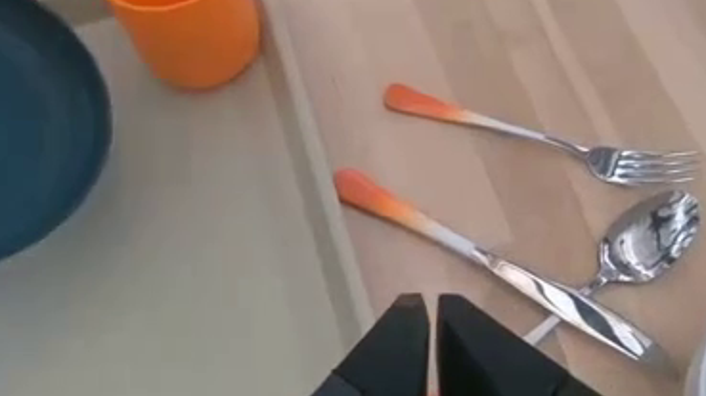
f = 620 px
Suppose someone nudged the silver spoon near (653, 232) closer to the gripper. In the camera's view, would it shift left or right?
Left

After a left-right flip of the image, is the orange handle near (406, 100) to the left or right of the silver spoon near (653, 232)?
Right

If you number the objects in this photo along a horizontal line so that the fork near (624, 167) gets a larger number than the orange handle near (406, 100), do you start counting from the right or left?
Left

If you guide a person sharing the camera's view toward the fork near (624, 167) by clock directions, with 12 straight ahead, is it closer to 9 o'clock or 3 o'clock?
3 o'clock

